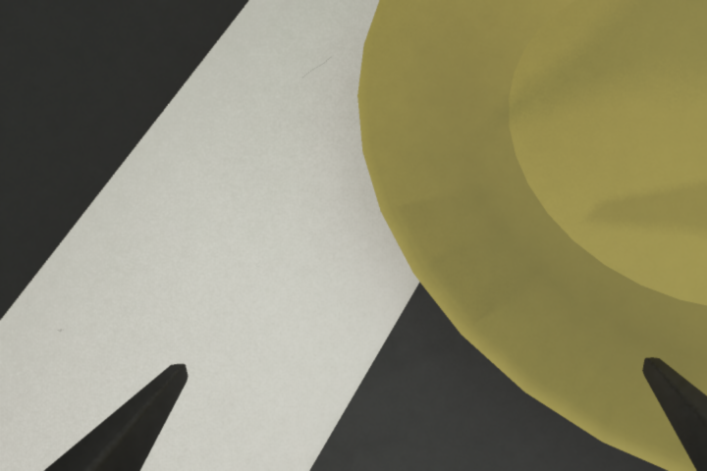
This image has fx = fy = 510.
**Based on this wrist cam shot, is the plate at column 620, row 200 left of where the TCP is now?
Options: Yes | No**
No

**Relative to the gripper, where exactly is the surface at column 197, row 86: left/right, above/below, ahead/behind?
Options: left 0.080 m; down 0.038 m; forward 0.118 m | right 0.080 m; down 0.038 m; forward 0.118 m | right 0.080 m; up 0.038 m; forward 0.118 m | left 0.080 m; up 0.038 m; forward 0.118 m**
left 0.080 m; up 0.038 m; forward 0.118 m

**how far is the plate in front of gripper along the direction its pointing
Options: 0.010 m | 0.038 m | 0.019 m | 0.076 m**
0.076 m

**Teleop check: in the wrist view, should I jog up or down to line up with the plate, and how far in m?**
Up 0.007 m.

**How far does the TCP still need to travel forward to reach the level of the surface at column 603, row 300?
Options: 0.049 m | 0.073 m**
0.049 m

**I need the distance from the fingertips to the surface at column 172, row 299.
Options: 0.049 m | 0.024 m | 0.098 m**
0.098 m

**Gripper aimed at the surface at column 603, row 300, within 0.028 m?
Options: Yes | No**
No

